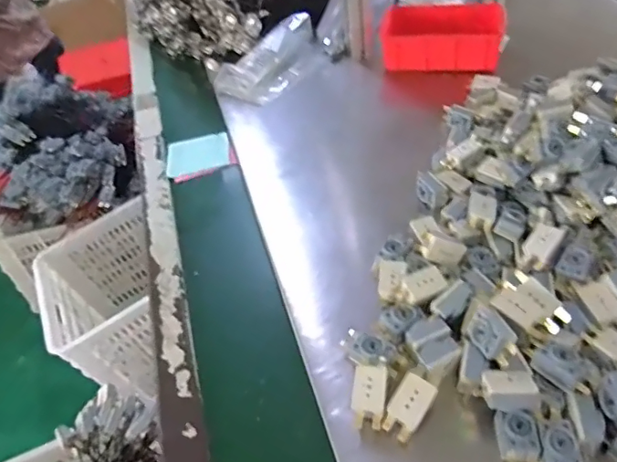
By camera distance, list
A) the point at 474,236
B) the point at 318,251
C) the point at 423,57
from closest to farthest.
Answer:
the point at 474,236, the point at 423,57, the point at 318,251

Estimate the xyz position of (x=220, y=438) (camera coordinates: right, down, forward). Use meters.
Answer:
(-0.077, 0.182, 0.468)

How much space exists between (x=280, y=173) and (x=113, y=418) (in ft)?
1.934

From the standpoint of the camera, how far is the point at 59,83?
1537 mm

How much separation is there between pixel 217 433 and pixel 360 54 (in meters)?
0.709

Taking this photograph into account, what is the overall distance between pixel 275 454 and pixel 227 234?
283 mm

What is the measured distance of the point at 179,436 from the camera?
0.467 metres

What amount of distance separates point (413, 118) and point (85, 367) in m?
0.894

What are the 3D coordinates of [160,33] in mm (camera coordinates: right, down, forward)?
(-297, -398, 1043)

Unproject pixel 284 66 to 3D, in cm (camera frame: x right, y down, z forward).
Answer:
(-4.2, -29.2, 90.9)

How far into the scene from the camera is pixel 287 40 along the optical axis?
0.927 m

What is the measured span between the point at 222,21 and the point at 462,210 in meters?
0.610

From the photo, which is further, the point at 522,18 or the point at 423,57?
the point at 522,18

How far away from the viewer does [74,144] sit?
1381 mm

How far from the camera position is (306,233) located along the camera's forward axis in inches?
48.55

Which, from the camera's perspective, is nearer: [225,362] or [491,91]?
[225,362]

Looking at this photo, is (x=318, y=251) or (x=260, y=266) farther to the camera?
(x=318, y=251)

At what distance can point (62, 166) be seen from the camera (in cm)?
137.9

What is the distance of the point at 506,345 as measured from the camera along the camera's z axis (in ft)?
1.377

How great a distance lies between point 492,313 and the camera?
0.442 metres

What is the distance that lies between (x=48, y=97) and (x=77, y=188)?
11.14 inches

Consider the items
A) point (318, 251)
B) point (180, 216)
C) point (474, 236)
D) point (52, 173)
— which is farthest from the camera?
point (52, 173)

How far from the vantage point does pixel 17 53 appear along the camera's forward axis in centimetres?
193.6
